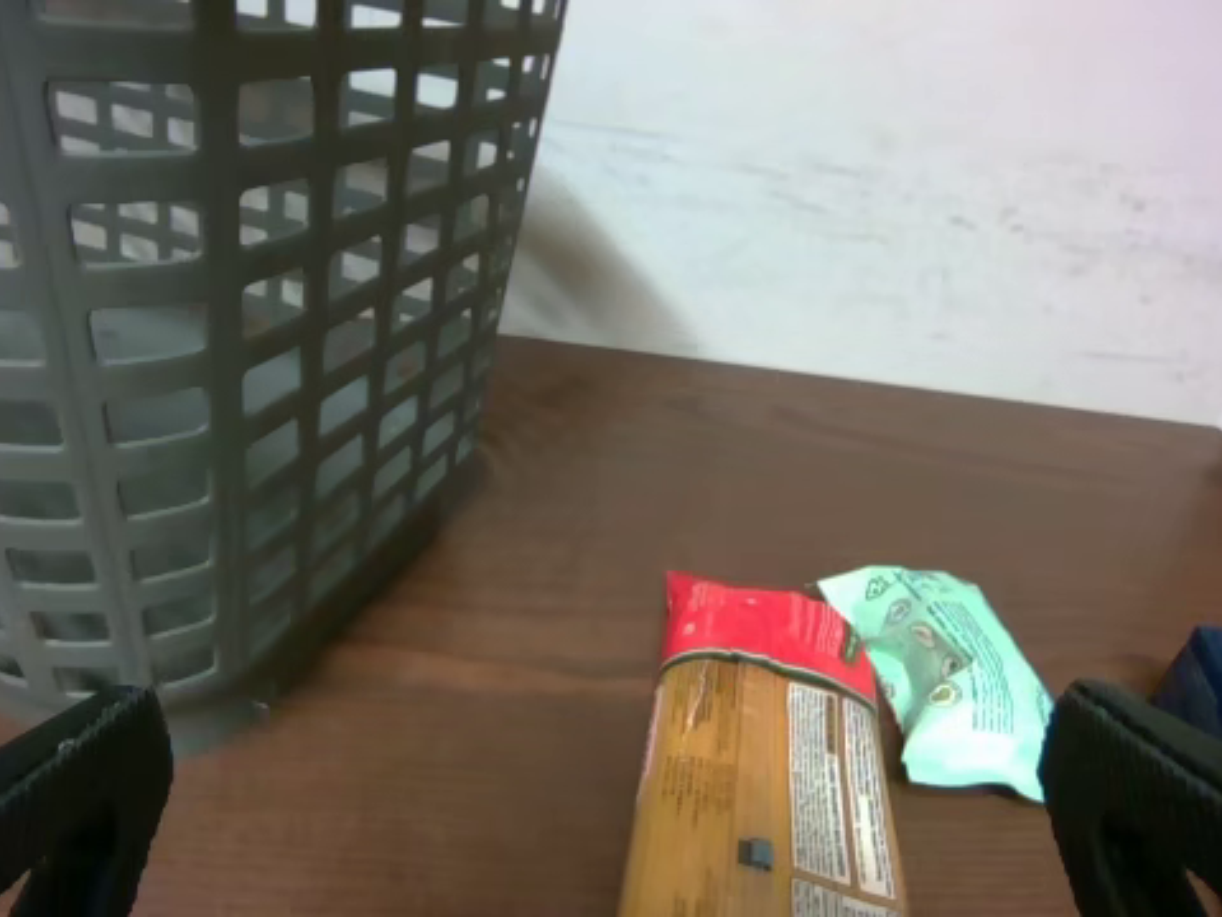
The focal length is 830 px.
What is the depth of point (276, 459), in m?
0.242
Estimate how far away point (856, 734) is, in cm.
29.4
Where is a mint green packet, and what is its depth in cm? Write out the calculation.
Pixel: (940, 676)
Edge pixels: (896, 566), (1006, 787)
Span in the image = √((1006 − 896)² + (787 − 566)²) = 247 px
True span ≈ 9.9 cm
Distance = focal length × true span / span in the image = 830 × 9.9 / 247 = 33.3 cm
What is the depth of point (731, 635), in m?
0.319
